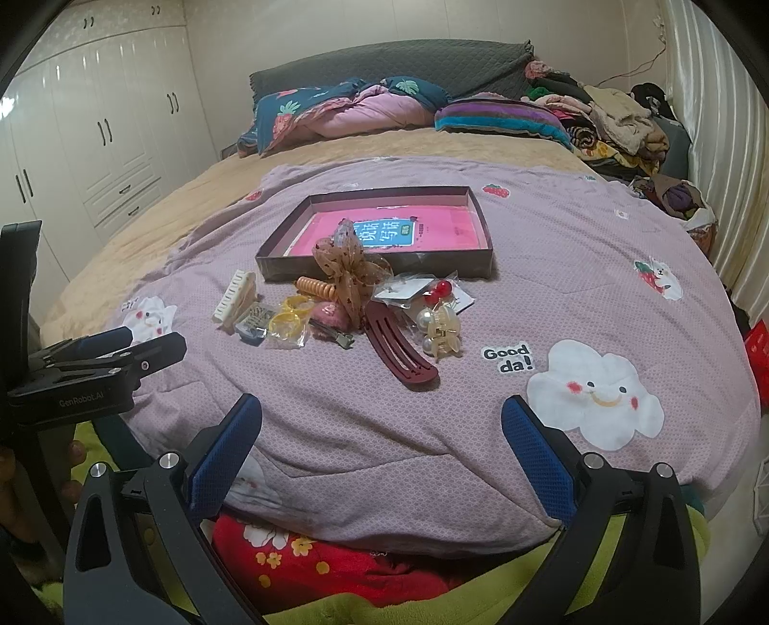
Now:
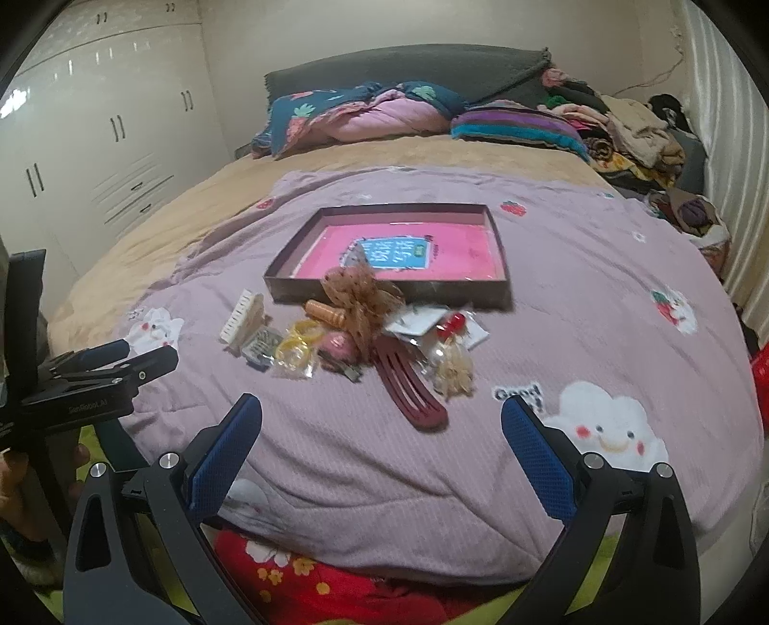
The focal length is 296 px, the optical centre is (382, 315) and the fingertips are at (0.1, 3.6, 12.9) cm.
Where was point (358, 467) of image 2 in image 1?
[352, 428]
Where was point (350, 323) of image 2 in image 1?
[340, 292]
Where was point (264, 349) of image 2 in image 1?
[257, 323]
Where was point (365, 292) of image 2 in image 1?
[354, 263]
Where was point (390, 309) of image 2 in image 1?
[378, 279]
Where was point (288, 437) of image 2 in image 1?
[282, 403]
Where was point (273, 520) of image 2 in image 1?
[269, 495]
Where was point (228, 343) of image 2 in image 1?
[222, 321]
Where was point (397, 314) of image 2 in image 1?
[385, 283]
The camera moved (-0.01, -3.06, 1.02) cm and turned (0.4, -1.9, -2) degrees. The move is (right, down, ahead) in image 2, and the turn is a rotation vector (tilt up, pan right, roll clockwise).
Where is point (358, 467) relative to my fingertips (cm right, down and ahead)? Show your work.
Match in image 1: (352, 428)
Lens distortion: too large to triangulate
Estimated depth ≈ 21.9 cm
Right of the camera ≈ -1.9 cm
Down from the camera ≈ 12.4 cm
From the fingertips = (right, down, depth) − fingertips = (-1.9, 12.4, 21.9) − (0.1, 3.6, 12.9) = (-2.0, 8.8, 9.0) cm
Is that point where the fingertips would close? no
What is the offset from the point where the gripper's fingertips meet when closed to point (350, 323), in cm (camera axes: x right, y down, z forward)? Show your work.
Match in image 1: (340, 292)
Lens distortion: small
Without the rotation = (340, 292) rotated by (-0.4, 1.9, 2) degrees = (351, 293)
Shift in y = 293 − 323 = -30 px
Pixels from centre = 293 − 315 = -22 px
Depth = (focal length × move down − pixels from centre × move ahead) ÷ shift = (296 × (-3.06) − (-22) × 1.02) ÷ (-30) = (-905.76 − (-22.44)) ÷ (-30) = -883.32 ÷ (-30) = 29.4 cm
Right of the camera = (x − centre x) × depth ÷ focal length = (350 − 382) × 29.4 ÷ 296 = -3.2 cm
Down from the camera = (y − centre y) × depth ÷ focal length = (323 − 315) × 29.4 ÷ 296 = 0.8 cm
From the fingertips = (right, down, depth) − fingertips = (-3.2, 0.8, 29.4) − (0.1, 3.6, 12.9) = (-3.3, -2.8, 16.5) cm
Is that point where the fingertips would close? no
